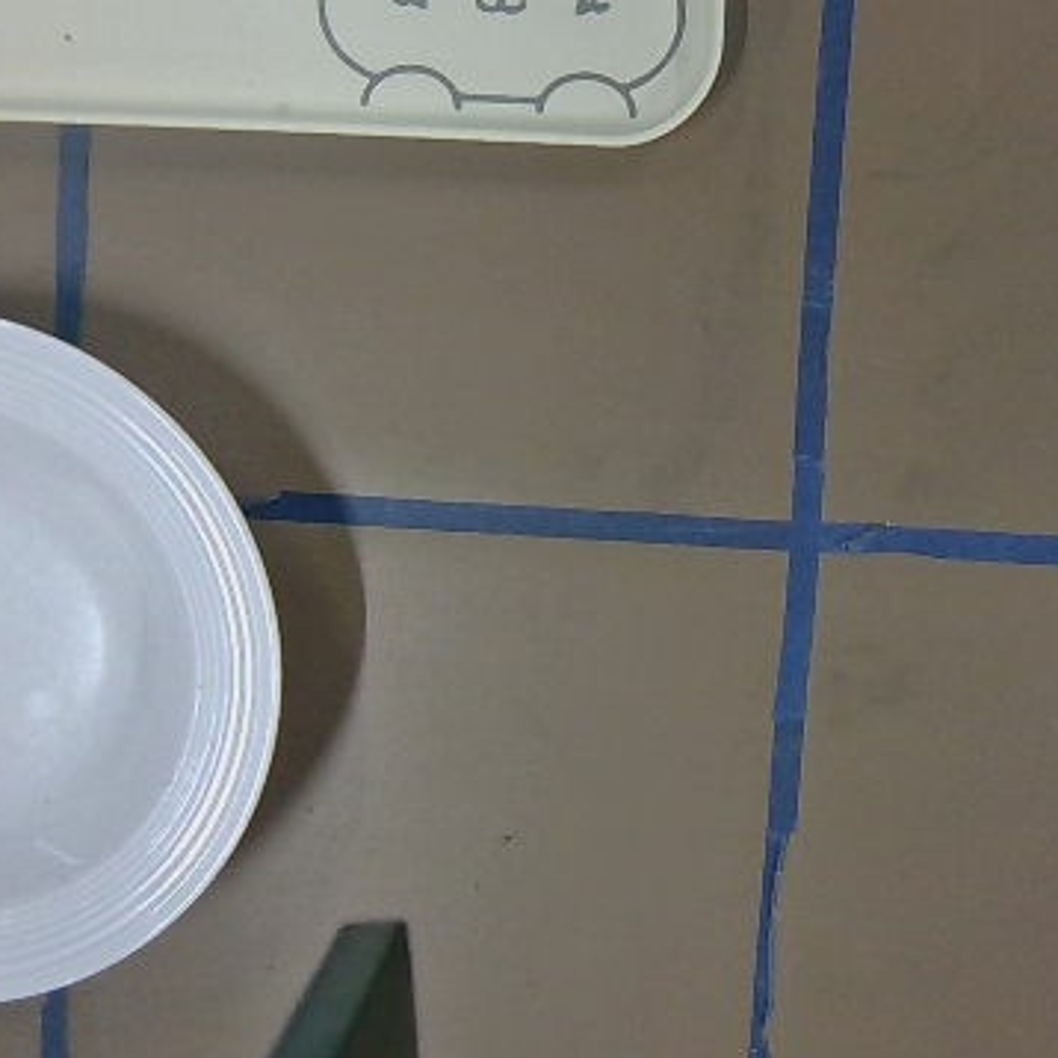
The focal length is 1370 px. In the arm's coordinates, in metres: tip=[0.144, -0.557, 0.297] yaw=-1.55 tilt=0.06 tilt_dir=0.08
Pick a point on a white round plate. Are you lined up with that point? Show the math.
White round plate: at (28, 657)
Going straight down, the gripper lands at: (765, 590)
Error right in the image: about -0.244 m
Error up in the image: about -0.017 m
Image right, in the arm's axes = (cos(yaw), sin(yaw)) = (cos(-1.55), sin(-1.55)) = (0.021, -1.000)
Image up, in the arm's axes = (-sin(yaw), cos(yaw)) = (1.000, 0.021)
Move = error right * image right + error up * image up = -0.244 * (0.021, -1.000) + (-0.017) * (1.000, 0.021) = (-0.022, 0.244) m
New position = tip + move = (0.144, -0.557) + (-0.022, 0.244) = (0.122, -0.313) m
Distance to move = sqrt((-0.022)^2 + 0.244^2) = 0.245 m
Lined up (within 0.02 m)? 0.245 >= 0.02, so no
